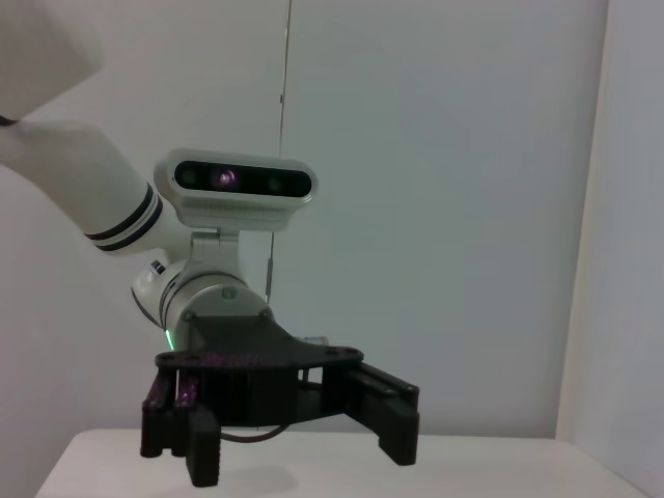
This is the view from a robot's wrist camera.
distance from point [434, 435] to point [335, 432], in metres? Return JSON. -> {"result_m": 0.120}
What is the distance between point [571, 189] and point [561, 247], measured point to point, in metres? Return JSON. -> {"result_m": 0.070}
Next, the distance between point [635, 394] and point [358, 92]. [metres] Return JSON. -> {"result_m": 0.431}
